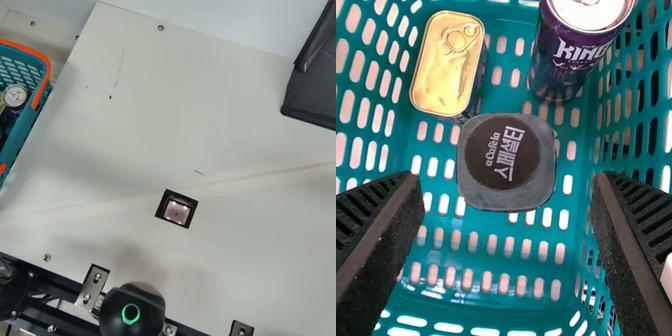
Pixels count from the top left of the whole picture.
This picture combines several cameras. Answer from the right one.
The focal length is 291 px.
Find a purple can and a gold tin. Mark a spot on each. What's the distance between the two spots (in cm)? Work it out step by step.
Purple can: at (575, 46), depth ≈ 18.2 cm
Gold tin: at (446, 64), depth ≈ 26.7 cm
Gap in the image plane ≈ 10.6 cm
Depth gap = 26.7 - 18.2 = 8.5 cm
Straight-line distance = sqrt(gap in the image plane^2 + depth gap^2) = sqrt(10.6^2 + 8.5^2) = 13.6 cm
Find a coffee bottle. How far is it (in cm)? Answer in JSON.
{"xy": [505, 162], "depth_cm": 15.1}
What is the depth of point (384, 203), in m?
0.096
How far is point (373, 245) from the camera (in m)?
0.078
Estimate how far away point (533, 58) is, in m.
0.246
